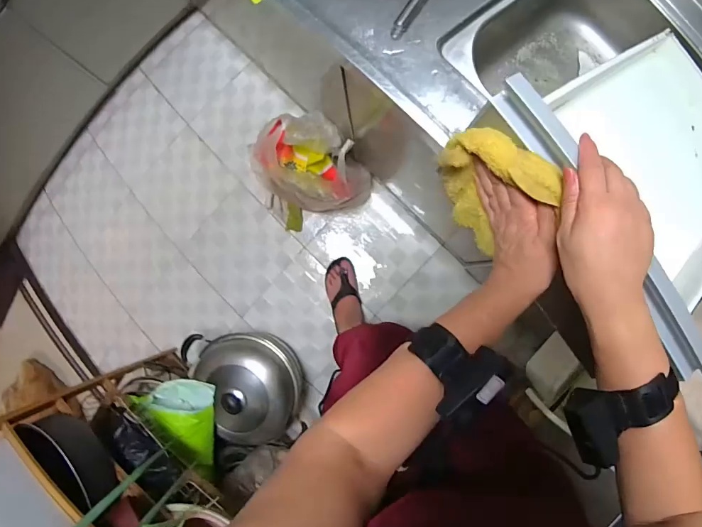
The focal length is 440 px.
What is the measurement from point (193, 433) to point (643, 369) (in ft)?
3.21

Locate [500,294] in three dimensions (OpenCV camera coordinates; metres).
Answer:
(0.134, 0.028, 0.378)

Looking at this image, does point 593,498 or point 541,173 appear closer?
point 541,173

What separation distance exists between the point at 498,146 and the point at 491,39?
399 mm

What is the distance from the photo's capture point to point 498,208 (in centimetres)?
42.0

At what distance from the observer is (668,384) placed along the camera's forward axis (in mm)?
269

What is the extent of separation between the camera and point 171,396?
3.359 ft

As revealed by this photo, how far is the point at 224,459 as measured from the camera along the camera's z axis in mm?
1092

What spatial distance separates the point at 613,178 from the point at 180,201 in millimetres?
1329

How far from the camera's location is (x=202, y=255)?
1.37 meters

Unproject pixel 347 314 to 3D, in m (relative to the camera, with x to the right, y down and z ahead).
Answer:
(-0.011, 0.143, 1.238)

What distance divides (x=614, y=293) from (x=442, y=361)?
15.5 centimetres

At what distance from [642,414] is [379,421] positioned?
21.4 cm

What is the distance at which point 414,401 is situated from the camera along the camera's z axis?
1.159 feet

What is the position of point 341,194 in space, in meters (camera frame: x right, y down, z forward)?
(-0.026, -0.169, 1.072)

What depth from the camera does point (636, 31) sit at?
1.922ft

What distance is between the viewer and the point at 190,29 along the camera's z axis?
1389mm

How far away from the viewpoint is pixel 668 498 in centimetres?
24.9

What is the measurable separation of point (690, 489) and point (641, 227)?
0.752ft
